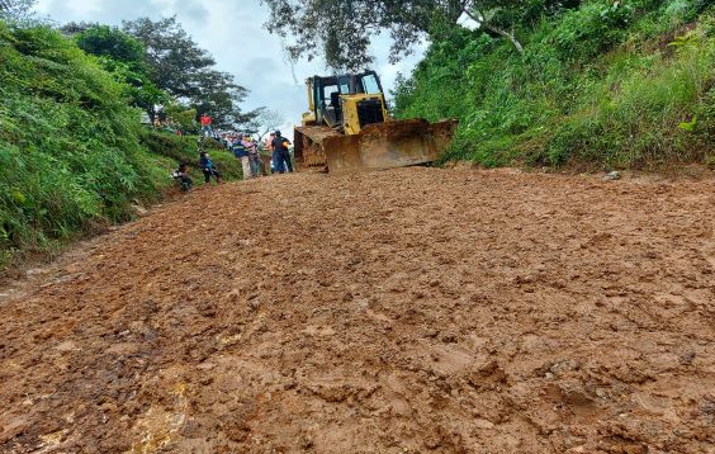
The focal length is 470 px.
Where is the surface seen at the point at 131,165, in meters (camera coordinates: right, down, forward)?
(-3.82, -1.04, 8.02)

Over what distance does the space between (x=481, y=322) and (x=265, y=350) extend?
1.00 metres

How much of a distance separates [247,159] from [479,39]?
29.0 ft

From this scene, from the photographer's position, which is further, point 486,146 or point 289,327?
point 486,146

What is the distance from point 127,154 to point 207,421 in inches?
308

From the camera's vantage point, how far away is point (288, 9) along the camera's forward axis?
15.8 metres

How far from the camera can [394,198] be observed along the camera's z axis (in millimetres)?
5301

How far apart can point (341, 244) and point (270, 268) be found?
0.64 m

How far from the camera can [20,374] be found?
7.39 feet

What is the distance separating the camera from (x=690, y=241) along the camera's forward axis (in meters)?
2.78

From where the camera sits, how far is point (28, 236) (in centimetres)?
453

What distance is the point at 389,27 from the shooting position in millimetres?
15215

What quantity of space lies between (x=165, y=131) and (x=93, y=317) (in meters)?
17.1

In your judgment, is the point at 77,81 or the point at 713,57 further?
the point at 77,81

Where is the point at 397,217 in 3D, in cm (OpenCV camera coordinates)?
(37, -9, 434)

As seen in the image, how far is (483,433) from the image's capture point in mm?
1483

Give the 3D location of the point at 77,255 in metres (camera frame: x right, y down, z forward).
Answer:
(-2.79, 0.28, 4.76)

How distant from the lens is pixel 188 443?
1.61 m

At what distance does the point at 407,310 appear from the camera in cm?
237

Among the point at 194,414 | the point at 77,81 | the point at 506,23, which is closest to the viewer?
the point at 194,414

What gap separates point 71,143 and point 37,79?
1.68m

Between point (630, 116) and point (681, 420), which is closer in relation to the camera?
point (681, 420)

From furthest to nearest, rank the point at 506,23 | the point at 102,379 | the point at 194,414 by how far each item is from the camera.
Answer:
the point at 506,23 > the point at 102,379 > the point at 194,414
